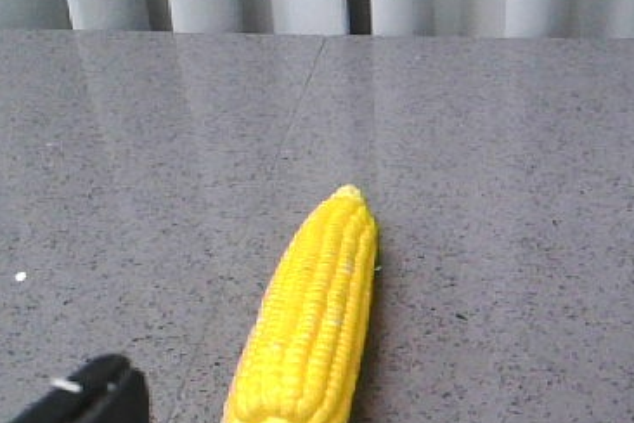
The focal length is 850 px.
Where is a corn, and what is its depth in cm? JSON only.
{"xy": [286, 408], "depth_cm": 31.4}
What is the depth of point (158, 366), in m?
0.394
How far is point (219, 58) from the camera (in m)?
0.700
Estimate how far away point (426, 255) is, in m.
0.464
